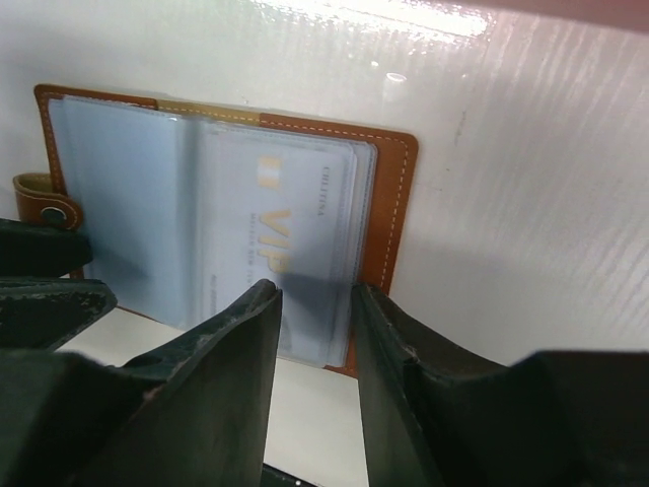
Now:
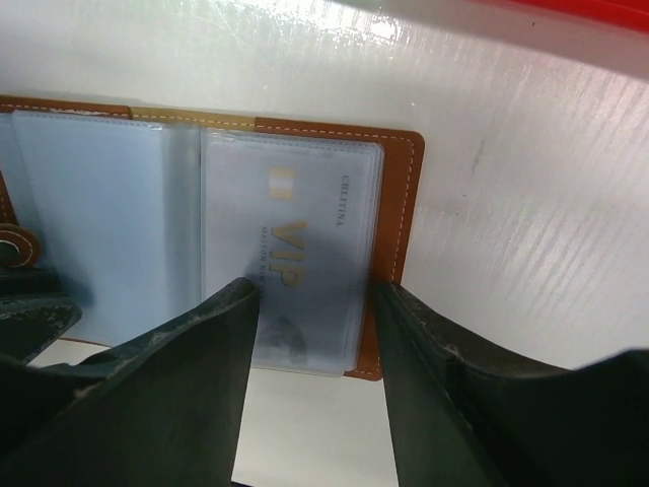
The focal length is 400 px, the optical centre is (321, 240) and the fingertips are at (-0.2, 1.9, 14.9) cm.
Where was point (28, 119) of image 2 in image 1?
[74, 106]
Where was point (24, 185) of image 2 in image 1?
[71, 162]
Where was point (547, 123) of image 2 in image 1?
[532, 86]
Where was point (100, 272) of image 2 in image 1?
[126, 241]
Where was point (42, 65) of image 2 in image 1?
[85, 60]
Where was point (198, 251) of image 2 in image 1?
[200, 231]
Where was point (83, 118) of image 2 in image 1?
[117, 106]
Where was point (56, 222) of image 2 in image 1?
[94, 197]
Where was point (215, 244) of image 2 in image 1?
[214, 226]
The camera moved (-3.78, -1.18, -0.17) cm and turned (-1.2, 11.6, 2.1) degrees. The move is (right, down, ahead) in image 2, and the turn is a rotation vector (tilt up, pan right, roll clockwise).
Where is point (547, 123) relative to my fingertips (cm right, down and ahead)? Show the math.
Match in image 1: (532, 86)
Lens distortion: small
Without the rotation = (532, 86) rotated by (1.2, -11.6, -2.1) degrees = (433, 83)
Shift in x = 433 − 547 = -114 px
Pixels from centre = 433 − 321 = 112 px
Depth = (focal length × move right − pixels from centre × move ahead) / shift = (400 × (-3.78) − 112 × (-0.17)) / (-114) = (-1512 − (-19.04)) / (-114) = -1492.96 / (-114) = 13.1 cm
Right of the camera = (x − centre x) × depth / focal length = (547 − 321) × 13.1 / 400 = 7.4 cm
Down from the camera = (y − centre y) × depth / focal length = (123 − 240) × 13.1 / 400 = -3.8 cm
Offset = (right, down, depth) − fingertips = (7.4, -3.8, 13.1) − (-0.2, 1.9, 14.9) = (7.6, -5.7, -1.8) cm
Would closing now pinch that exact spot? no
